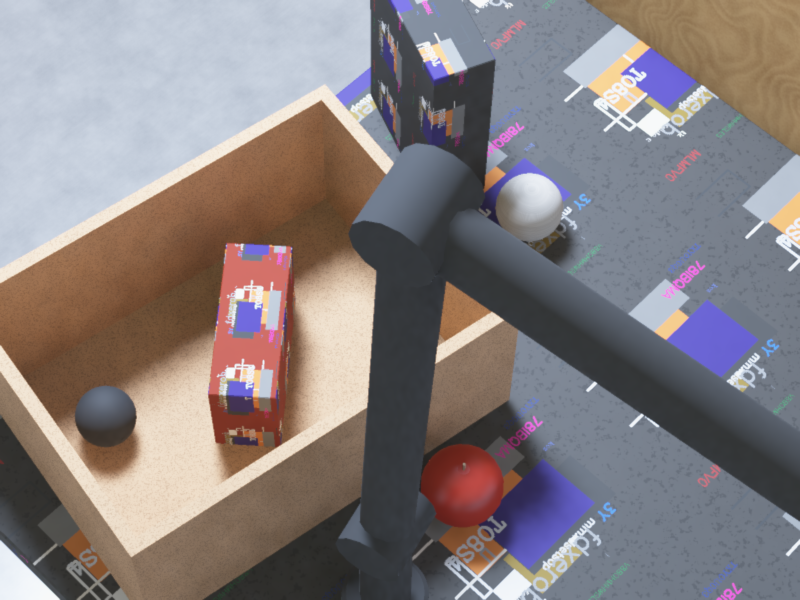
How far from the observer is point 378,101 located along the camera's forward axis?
199.2cm

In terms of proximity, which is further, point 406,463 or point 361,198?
point 361,198

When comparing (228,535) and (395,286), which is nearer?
(395,286)

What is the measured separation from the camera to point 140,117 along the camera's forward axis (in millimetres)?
3029

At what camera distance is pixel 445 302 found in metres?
1.807

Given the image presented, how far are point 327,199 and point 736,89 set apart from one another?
1.442 ft

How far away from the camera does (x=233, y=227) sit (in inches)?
73.87

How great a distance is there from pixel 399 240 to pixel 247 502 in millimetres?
560

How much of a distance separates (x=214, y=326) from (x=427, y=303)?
687 millimetres

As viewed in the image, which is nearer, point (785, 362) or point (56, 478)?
point (56, 478)

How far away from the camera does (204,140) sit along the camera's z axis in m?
3.009

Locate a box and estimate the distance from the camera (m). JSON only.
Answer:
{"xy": [252, 345], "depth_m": 1.747}

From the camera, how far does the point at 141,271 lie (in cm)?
183.1

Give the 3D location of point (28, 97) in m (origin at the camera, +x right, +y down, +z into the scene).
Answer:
(-0.585, -0.319, 3.047)

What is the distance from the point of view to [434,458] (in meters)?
1.742

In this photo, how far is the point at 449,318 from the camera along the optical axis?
182.1 centimetres

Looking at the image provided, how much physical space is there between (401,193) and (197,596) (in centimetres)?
69.3

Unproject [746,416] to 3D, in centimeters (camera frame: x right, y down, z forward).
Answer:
(20.5, 6.9, 114.4)
